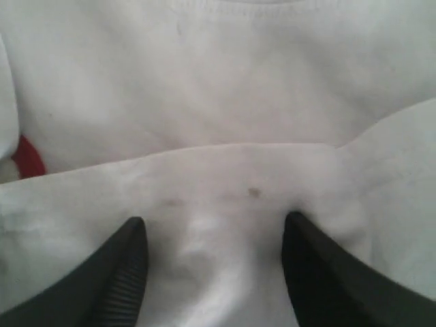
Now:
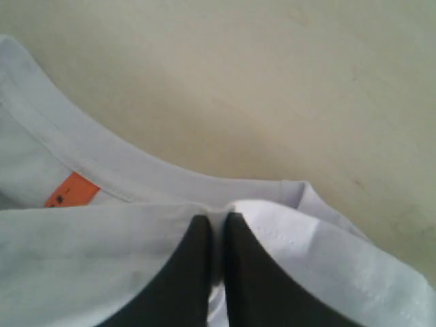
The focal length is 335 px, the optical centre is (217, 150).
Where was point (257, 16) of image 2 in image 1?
out of view
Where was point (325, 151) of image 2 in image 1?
out of view
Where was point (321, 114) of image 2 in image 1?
out of view
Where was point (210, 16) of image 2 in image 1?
out of view
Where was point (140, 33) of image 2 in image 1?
out of view
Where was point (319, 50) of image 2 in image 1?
out of view
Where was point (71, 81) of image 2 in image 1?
out of view
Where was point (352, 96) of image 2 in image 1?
out of view
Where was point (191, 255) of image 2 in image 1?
on the gripper
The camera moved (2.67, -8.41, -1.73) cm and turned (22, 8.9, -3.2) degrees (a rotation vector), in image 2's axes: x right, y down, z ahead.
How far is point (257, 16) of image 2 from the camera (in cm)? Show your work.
Same point in image 1: out of view, so can't triangulate
Estimated depth ≈ 20.5 cm
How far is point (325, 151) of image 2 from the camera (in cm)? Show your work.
Same point in image 1: out of view, so can't triangulate
Estimated depth ≈ 18.9 cm
